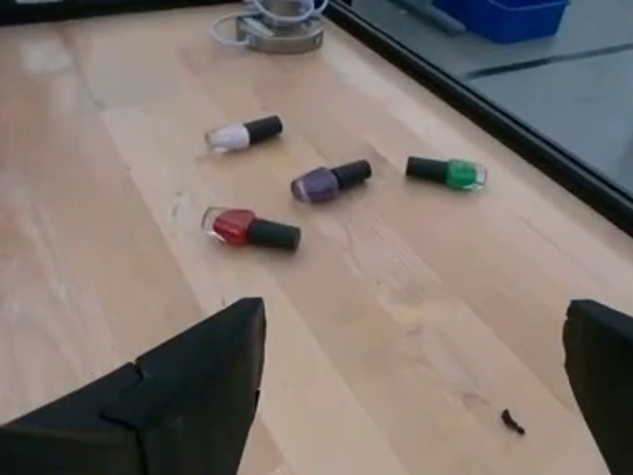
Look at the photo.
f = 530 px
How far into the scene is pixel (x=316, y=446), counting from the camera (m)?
About 0.251 metres.
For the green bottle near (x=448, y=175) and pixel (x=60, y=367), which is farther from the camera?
The green bottle near (x=448, y=175).
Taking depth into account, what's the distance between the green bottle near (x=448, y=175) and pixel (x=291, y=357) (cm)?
About 19.6 centimetres.
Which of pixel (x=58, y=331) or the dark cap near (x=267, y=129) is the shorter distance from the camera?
Pixel (x=58, y=331).
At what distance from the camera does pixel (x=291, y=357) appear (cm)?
About 28.7 centimetres.
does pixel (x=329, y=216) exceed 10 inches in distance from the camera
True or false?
True.
